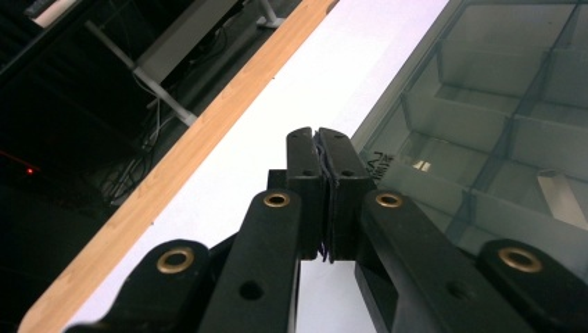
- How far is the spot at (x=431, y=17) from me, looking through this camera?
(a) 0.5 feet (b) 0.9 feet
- (b) 0.9 feet
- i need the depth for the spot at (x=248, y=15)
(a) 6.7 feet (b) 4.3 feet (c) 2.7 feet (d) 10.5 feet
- (a) 6.7 feet
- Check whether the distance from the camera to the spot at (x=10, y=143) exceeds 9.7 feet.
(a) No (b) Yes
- (a) No
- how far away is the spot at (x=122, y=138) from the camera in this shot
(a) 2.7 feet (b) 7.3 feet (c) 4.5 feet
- (c) 4.5 feet
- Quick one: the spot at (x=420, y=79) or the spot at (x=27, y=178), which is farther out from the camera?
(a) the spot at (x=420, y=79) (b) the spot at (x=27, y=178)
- (b) the spot at (x=27, y=178)
